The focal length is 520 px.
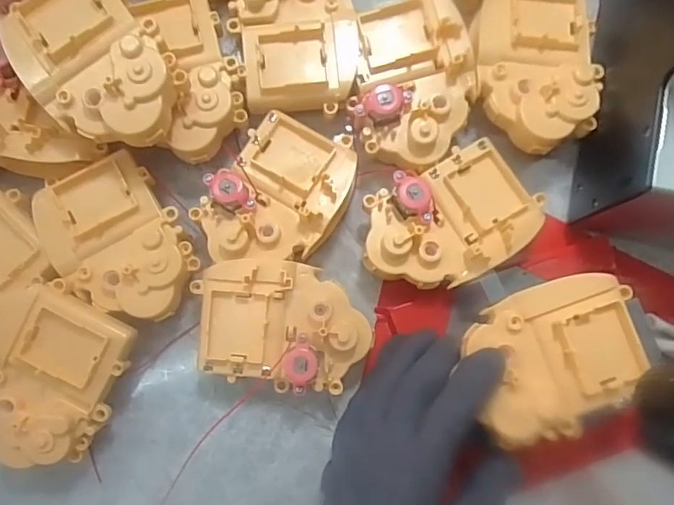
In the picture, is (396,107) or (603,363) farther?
(396,107)

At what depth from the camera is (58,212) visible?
293mm

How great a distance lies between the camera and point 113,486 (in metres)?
0.294

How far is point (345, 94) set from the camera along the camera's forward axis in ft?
1.058

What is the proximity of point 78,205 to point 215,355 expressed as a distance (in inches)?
4.68

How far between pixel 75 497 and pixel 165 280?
0.148m

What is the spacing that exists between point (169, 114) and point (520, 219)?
204mm

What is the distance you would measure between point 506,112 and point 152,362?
0.257m

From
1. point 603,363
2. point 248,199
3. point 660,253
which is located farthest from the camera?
point 660,253

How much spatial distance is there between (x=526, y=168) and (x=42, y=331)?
309 mm

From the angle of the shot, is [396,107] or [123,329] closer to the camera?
[123,329]

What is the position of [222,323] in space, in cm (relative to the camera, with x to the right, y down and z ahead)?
(-6.5, 4.1, 28.9)

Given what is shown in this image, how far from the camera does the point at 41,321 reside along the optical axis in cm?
26.9

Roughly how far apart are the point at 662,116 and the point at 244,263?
21.9cm

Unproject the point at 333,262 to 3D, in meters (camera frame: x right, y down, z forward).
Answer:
(-0.003, 0.007, 0.328)

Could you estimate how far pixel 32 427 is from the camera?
263 mm

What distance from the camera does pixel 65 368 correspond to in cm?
26.7

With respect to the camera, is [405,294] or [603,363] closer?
[603,363]

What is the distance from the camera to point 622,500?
30.8cm

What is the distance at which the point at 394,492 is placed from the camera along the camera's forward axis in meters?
0.243

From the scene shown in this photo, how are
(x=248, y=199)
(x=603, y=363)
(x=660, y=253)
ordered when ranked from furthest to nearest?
(x=660, y=253) → (x=248, y=199) → (x=603, y=363)

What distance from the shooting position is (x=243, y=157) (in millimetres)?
308

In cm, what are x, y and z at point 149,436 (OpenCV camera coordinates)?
(-11.4, 11.2, 29.9)
